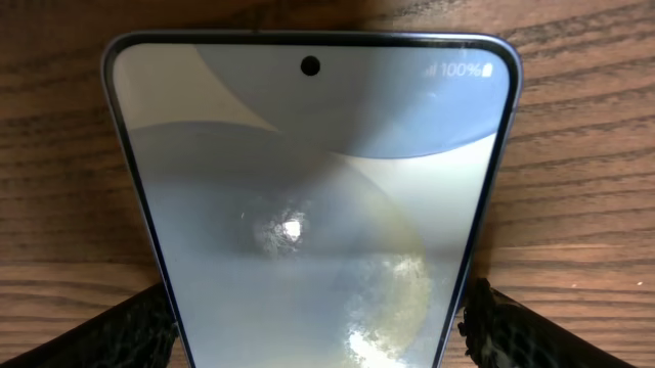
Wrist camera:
The point at x=41, y=36 appears at a camera distance of 0.064 m.
From the viewpoint of this photo, the point at x=135, y=320 is 0.075 m away.
Relative to the point at x=231, y=82, the point at x=339, y=304 is further back by 0.024 m.
The distance between the lens and the point at x=69, y=108 is 0.071 m.
The z-distance from the camera to the point at x=391, y=202 is 0.077 m.
The depth of the point at x=193, y=58 is 0.064 m.
The segment joining the point at x=135, y=320 and the point at x=193, y=58 has a length of 0.059 m.
As the crow flies, the point at x=69, y=108 to the point at x=391, y=202 is 0.074 m.
